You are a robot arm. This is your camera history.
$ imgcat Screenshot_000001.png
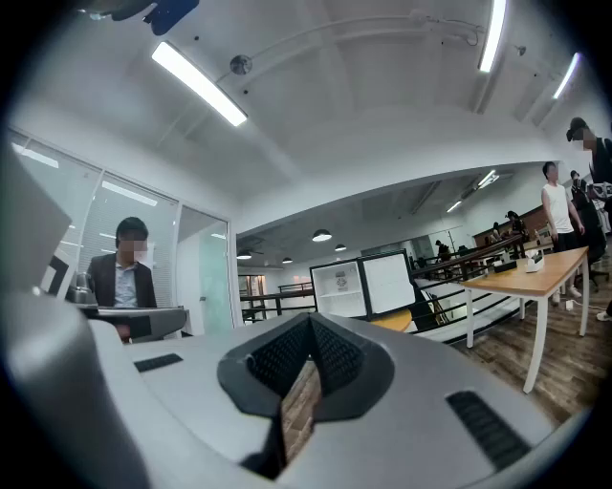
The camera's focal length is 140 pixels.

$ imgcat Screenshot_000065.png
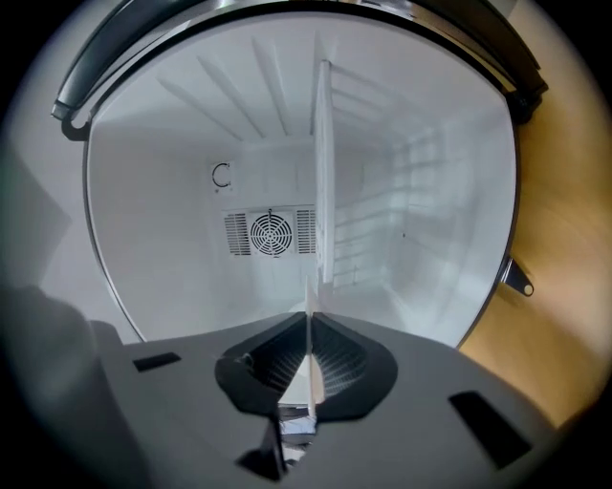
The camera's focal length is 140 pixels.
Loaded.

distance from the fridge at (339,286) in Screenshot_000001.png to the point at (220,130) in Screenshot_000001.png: 2.93 m
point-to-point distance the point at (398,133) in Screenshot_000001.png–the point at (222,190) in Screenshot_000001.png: 3.15 m
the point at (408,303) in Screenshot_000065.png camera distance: 0.22 m
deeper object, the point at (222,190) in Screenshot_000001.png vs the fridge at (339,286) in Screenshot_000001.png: the point at (222,190) in Screenshot_000001.png
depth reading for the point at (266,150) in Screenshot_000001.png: 2.46 m
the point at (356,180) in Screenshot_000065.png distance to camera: 0.24 m
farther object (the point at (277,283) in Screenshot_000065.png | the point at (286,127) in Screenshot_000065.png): the point at (277,283) in Screenshot_000065.png
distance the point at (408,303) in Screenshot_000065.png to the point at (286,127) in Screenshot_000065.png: 0.35 m
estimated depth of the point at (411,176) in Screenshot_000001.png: 1.58 m
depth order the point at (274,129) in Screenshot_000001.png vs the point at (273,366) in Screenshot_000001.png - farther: the point at (274,129) in Screenshot_000001.png
